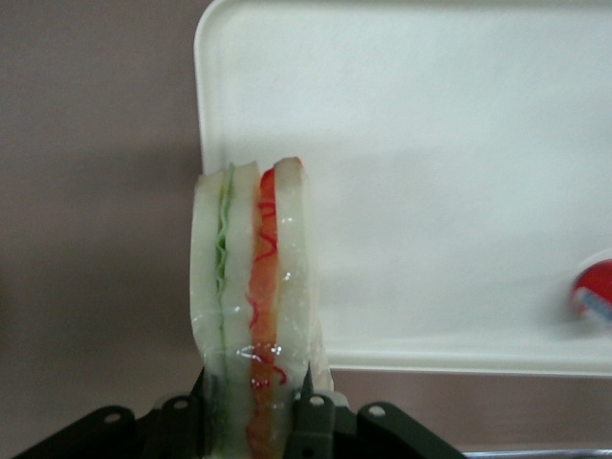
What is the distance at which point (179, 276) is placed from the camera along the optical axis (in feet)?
0.953

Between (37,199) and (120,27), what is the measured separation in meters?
0.139

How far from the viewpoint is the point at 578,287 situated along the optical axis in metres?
0.274

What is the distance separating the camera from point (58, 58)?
23.8cm

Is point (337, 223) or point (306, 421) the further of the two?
point (337, 223)

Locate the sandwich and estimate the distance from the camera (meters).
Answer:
(253, 277), 0.145 meters

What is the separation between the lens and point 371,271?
27.9cm

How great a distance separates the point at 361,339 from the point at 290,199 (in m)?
0.178

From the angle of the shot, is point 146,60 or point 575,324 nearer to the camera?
point 146,60

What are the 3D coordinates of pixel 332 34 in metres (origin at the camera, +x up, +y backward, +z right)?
(0.121, -0.225, 0.014)

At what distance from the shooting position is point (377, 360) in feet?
0.995

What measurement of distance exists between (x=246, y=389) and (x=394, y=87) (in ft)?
0.640

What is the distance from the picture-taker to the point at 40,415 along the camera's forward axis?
0.347m

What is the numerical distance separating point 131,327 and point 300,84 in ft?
0.776

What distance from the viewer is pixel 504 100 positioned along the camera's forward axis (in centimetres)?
23.5

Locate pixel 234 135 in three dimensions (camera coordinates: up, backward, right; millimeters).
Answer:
(66, -247, -49)

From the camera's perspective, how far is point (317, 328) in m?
0.162

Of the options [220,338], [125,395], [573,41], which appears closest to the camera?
[220,338]
